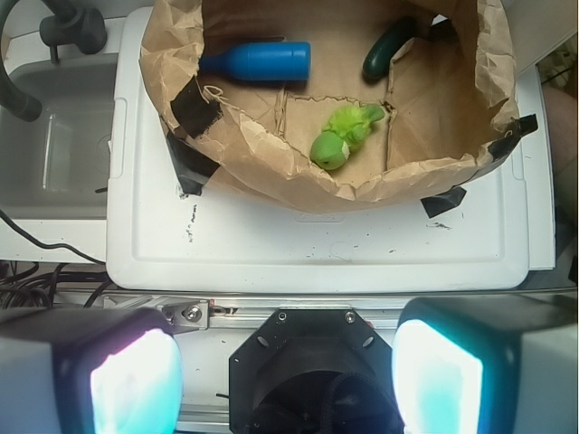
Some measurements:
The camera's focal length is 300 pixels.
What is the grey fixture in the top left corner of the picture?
A faucet
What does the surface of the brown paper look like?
It is wrinkled and creased, with uneven edges.
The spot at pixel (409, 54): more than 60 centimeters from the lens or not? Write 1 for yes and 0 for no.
0
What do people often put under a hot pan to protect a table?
A trivet
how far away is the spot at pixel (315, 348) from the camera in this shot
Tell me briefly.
Roughly 22.8 centimeters.
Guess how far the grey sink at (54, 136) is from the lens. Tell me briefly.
Looks like 32.0 centimeters.
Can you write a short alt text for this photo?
A robot's wrist camera looks down at an open brown paper bag with a few colourful items inside, next to a sink.
